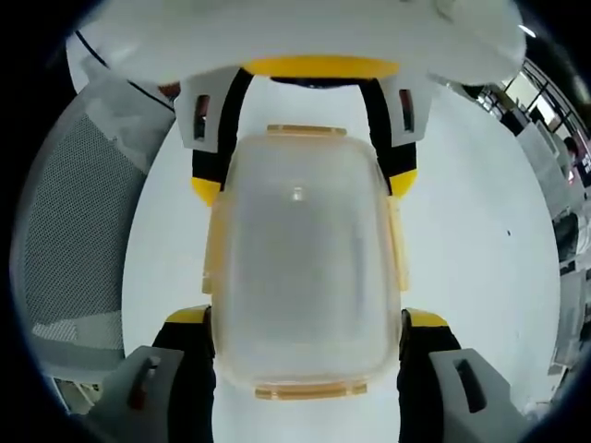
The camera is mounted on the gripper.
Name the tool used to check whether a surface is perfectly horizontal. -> A spirit level
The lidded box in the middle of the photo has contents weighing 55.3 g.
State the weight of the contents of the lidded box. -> The contents of the lidded box weigh 55.3 g.
Let me know how far beyond the surface at <413, 317> the surface at <328, 283> sits along the viewing direction. Report lengths in inches. -> ~3.0 in
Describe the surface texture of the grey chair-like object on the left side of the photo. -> It has a fine, mesh-like texture.
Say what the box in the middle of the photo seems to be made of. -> Translucent plastic
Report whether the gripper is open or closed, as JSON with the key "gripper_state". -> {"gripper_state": "open"}
I want to know how far the container at <303, 263> is from the camera. Report lengths in inches. -> ~6.9 in
